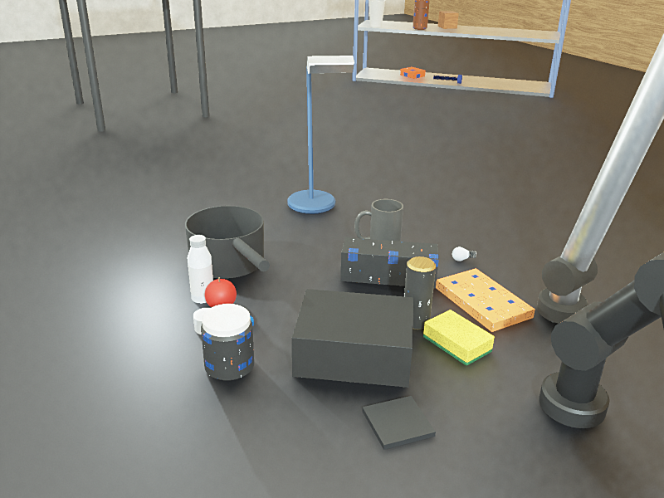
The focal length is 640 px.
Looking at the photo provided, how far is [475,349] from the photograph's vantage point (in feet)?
3.682

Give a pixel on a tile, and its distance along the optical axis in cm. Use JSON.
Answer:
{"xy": [397, 422], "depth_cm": 98.7}

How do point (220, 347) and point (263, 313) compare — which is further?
point (263, 313)

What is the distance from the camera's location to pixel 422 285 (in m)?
1.168

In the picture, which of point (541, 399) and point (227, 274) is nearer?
point (541, 399)

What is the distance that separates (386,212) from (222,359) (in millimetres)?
539

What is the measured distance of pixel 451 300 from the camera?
131.0 centimetres

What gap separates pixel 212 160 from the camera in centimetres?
199.5

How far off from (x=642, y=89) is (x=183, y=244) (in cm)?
100.2

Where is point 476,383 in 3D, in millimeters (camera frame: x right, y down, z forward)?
(244, 227, 1087)

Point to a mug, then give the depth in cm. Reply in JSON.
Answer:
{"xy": [383, 220], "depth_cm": 142.6}

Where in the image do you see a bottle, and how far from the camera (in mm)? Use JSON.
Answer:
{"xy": [199, 268], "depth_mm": 1250}

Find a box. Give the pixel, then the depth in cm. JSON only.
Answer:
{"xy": [485, 300], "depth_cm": 127.7}

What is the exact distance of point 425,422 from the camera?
98.8 centimetres

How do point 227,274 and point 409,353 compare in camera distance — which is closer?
point 409,353

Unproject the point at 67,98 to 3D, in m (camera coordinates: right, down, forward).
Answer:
(-1.065, -0.607, 2.584)

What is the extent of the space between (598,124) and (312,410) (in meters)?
1.861

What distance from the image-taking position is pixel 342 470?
0.915m

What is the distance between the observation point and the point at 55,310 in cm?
125.7

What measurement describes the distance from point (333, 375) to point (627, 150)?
0.610 m

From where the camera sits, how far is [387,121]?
2385 millimetres
